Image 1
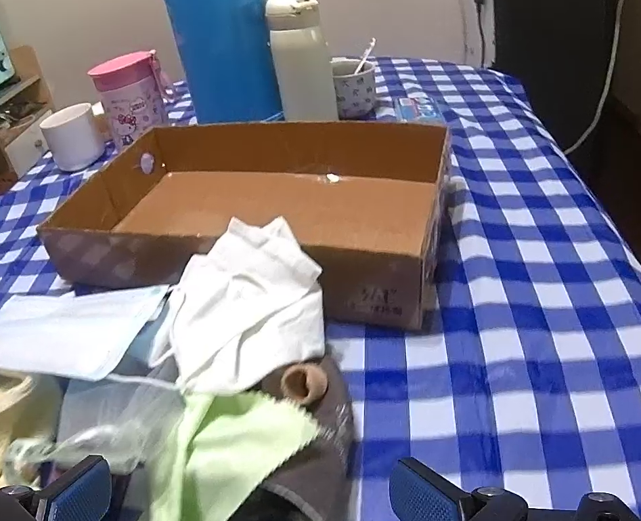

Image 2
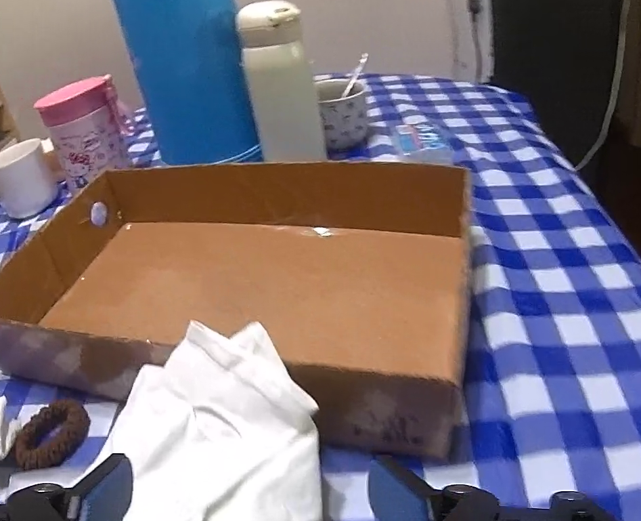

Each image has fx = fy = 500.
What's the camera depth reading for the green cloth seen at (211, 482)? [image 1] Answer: About 21.7 centimeters.
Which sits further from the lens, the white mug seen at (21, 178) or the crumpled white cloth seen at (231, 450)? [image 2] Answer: The white mug.
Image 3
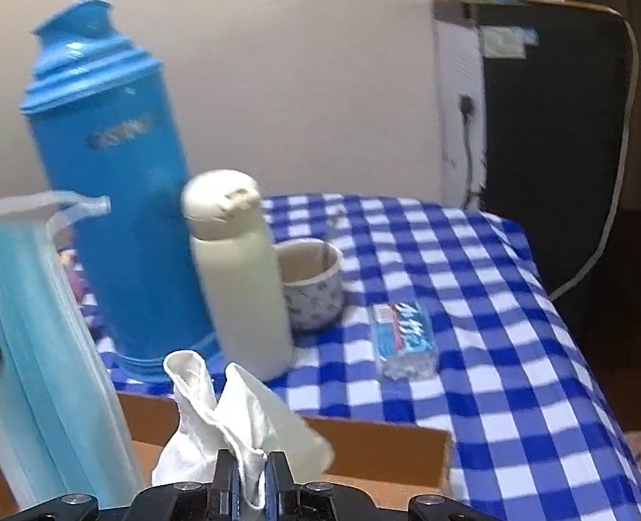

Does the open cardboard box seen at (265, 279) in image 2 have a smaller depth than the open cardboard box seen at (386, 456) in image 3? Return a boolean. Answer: False
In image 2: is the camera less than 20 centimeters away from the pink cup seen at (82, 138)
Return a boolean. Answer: False
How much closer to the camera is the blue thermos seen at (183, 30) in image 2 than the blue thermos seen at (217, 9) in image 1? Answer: 9.3 centimeters.
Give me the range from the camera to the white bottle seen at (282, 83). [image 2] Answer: About 47.5 centimeters.
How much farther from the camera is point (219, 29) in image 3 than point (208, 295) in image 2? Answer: 62.2 centimeters.
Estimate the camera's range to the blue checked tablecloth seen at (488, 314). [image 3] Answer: About 50.9 centimeters.
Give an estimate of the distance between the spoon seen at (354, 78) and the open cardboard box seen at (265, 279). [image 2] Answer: About 31.7 centimeters.
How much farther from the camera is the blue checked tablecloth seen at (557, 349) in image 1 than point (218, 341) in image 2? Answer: 9.3 centimeters.
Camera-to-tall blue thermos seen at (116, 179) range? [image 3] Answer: About 38.0 centimeters.
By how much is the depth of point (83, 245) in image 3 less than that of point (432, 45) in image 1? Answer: 84.2 centimeters.
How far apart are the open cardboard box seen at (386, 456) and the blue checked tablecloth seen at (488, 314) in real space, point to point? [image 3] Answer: About 23.7 centimeters.
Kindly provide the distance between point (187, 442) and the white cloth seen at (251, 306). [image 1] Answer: About 9.6 centimeters.
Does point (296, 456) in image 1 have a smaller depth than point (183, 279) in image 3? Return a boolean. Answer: True
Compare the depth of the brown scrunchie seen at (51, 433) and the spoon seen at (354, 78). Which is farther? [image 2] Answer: The spoon.
